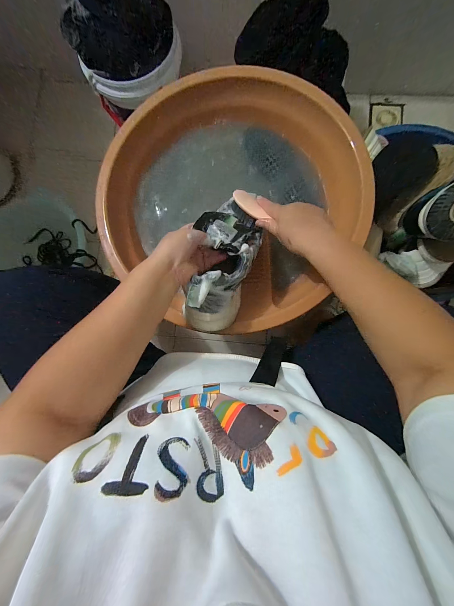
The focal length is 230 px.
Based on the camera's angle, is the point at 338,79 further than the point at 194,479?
Yes

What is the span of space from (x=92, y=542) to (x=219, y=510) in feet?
0.262

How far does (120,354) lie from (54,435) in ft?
0.296

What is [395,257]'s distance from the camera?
539 mm

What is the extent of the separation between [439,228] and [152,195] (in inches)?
22.18

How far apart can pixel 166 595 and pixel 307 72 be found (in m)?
0.854

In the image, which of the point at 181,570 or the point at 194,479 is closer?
the point at 181,570

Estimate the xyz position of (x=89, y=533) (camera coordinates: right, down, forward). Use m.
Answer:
(-0.081, 0.136, 0.138)

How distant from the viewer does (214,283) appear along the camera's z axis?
0.323 meters

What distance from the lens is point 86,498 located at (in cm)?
15.1

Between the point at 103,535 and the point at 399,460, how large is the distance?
22.5 cm

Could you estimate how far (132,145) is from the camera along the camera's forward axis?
463 mm

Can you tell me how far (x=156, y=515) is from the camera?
0.484 feet

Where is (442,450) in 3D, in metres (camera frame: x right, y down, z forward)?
(0.167, 0.114, 0.180)

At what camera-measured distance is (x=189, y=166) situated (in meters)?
0.503

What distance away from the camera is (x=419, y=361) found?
0.241 m

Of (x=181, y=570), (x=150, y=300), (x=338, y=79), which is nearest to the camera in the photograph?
(x=181, y=570)

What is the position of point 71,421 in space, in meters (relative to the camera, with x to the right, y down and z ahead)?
(-0.153, 0.117, 0.230)

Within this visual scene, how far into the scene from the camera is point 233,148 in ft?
1.644

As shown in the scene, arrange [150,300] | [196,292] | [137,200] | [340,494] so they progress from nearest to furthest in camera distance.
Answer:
[340,494]
[150,300]
[196,292]
[137,200]

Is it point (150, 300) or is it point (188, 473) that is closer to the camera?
point (188, 473)

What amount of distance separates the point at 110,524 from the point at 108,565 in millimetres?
17

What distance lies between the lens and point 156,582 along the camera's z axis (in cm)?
12.7
